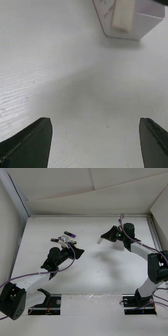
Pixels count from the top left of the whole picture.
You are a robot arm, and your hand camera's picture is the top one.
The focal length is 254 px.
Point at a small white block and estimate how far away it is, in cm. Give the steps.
Position in the image: (122, 8)
Opposite edges: (114, 5), (134, 8)
Apparent size = sqrt((134 - 114)^2 + (8 - 5)^2) = 20 px
Physical size ≈ 2.2 cm
Distance = focal length * physical size / apparent size = 254 * 2.2 / 20 = 27.9 cm
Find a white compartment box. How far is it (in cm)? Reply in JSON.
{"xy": [147, 8], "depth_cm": 48.8}
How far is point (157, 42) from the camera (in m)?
0.544
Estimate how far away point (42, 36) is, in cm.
37.9
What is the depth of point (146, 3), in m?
0.475
